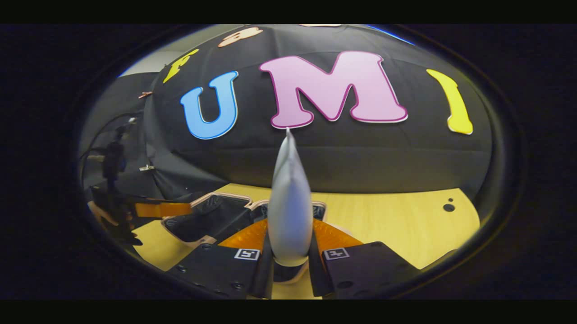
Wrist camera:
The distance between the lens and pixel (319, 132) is 35.3 centimetres.
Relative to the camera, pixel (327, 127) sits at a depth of 33.7 centimetres.
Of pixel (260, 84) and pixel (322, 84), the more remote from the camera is pixel (260, 84).
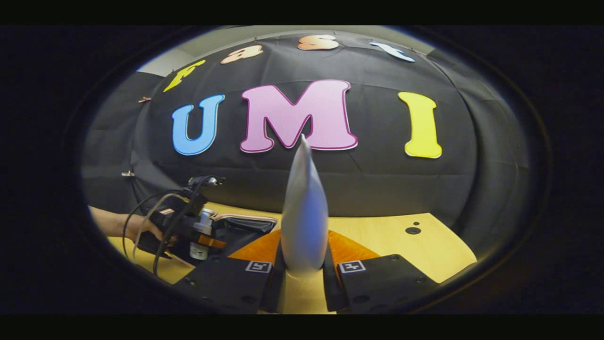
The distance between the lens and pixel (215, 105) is 39.1 centimetres.
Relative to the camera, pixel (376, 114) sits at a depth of 34.4 centimetres.
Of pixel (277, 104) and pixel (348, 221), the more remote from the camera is pixel (348, 221).
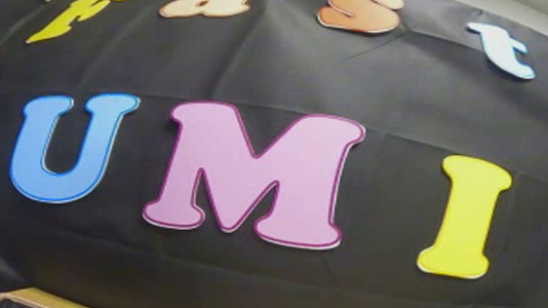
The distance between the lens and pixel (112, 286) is 55.6 centimetres.
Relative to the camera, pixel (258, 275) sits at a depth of 52.5 centimetres.
